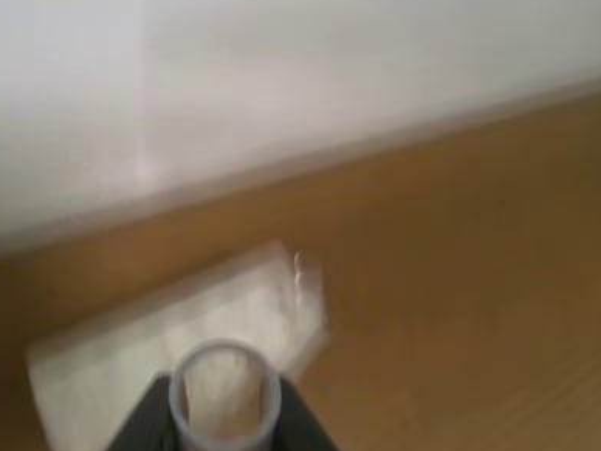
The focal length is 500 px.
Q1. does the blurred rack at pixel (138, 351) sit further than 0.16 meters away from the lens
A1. Yes.

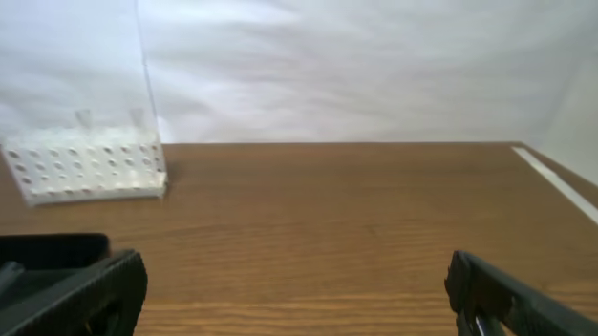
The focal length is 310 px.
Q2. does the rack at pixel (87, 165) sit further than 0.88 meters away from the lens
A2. No.

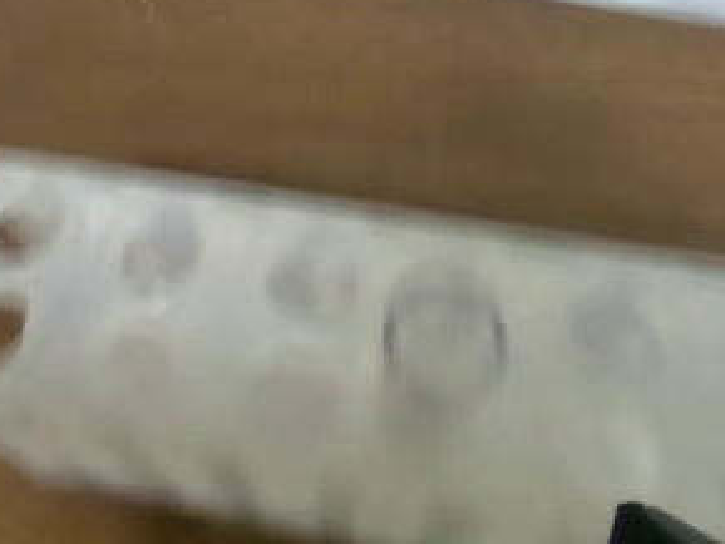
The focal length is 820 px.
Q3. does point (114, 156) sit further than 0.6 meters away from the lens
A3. No.

